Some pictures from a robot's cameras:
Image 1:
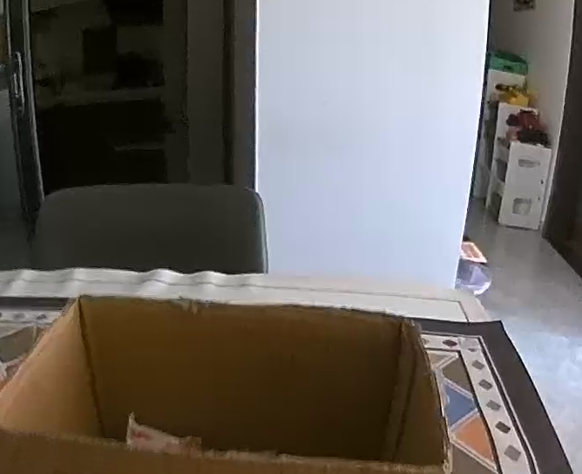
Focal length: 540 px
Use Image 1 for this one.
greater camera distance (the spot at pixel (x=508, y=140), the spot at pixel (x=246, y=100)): the spot at pixel (x=508, y=140)
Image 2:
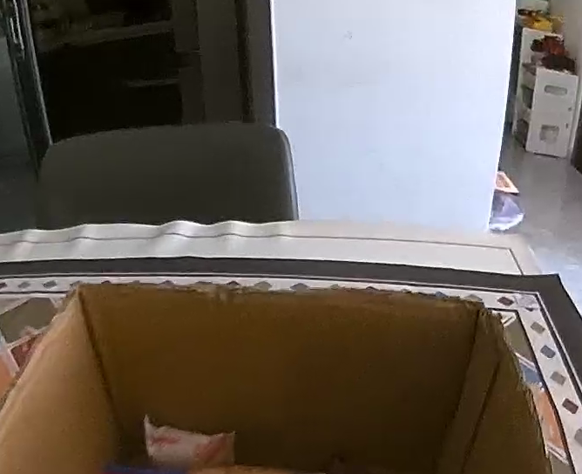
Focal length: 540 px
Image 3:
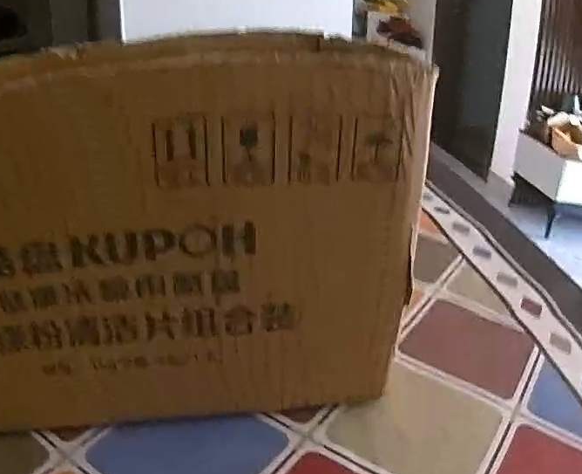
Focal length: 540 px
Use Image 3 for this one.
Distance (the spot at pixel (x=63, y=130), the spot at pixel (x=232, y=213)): 0.2 feet
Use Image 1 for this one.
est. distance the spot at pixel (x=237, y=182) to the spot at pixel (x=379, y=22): 1.9 feet
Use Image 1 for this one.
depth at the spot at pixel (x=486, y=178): 12.8 feet
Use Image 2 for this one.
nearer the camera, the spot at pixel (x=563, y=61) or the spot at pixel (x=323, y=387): the spot at pixel (x=323, y=387)
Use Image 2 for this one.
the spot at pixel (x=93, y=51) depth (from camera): 10.7 feet
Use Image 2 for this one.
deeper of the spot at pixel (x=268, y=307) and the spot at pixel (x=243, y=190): the spot at pixel (x=243, y=190)
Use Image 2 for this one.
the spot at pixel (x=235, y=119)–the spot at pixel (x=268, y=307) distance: 4.5 feet
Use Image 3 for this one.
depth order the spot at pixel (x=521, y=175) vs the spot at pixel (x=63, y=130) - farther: the spot at pixel (x=521, y=175)
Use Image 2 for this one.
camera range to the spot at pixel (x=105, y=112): 11.2 feet
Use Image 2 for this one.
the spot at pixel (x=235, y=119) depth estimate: 5.2 feet
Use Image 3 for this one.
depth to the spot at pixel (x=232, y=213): 0.6 feet
